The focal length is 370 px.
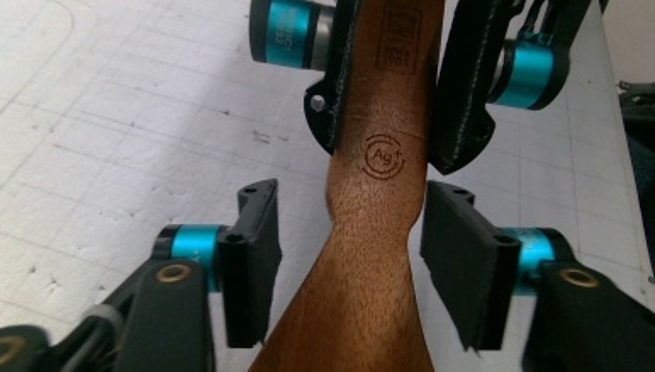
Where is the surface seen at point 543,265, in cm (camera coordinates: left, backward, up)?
(-4.0, -6.8, -1.5)

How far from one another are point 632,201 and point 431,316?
0.107 metres

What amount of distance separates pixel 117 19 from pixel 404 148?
0.605 feet

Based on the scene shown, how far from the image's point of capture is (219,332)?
0.347ft

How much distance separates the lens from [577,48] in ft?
0.695

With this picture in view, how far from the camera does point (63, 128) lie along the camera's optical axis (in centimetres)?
15.3

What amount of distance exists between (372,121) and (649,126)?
28.9 centimetres

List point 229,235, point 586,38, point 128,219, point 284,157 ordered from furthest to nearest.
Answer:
point 586,38 > point 284,157 > point 128,219 > point 229,235

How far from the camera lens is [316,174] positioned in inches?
5.99

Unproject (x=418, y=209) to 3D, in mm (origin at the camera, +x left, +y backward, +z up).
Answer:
(-20, -82, -5)

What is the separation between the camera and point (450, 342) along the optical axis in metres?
0.123

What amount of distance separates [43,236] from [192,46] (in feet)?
0.362

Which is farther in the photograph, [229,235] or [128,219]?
[128,219]

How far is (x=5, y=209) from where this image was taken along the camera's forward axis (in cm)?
13.2

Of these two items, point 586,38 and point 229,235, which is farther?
point 586,38

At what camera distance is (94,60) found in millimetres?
174

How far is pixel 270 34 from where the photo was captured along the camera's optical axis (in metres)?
0.082

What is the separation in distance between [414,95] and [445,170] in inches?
0.75

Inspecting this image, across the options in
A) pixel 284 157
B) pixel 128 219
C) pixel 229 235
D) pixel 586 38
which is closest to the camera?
pixel 229 235

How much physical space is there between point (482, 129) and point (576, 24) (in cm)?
3.0

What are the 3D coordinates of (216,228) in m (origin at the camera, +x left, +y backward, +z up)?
(0.022, -0.073, -0.009)

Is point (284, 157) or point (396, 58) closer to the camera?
point (396, 58)

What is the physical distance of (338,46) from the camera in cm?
8.2
